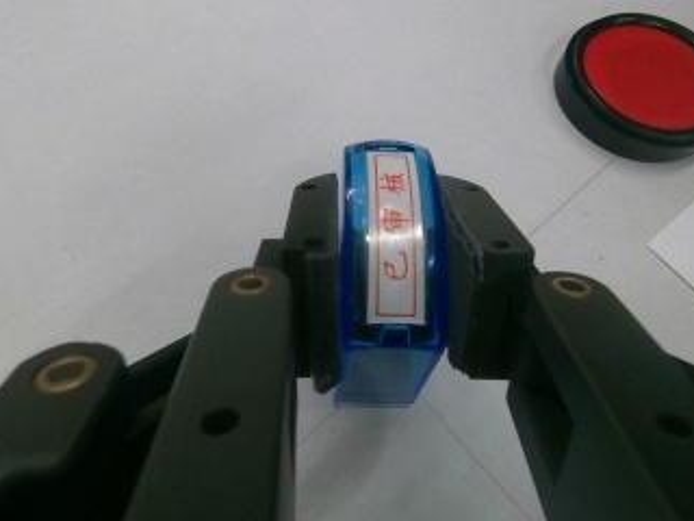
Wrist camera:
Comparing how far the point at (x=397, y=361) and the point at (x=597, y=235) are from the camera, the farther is the point at (x=597, y=235).
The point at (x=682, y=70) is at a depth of 7.4 inches.
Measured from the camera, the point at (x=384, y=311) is 3.9 inches away.
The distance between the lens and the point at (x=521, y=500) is 5.2 inches.
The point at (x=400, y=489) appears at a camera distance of 5.2 inches.
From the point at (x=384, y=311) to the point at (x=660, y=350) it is 1.9 inches.
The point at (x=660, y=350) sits 2.5 inches from the camera.
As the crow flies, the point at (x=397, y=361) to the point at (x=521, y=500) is 2.6 inches.
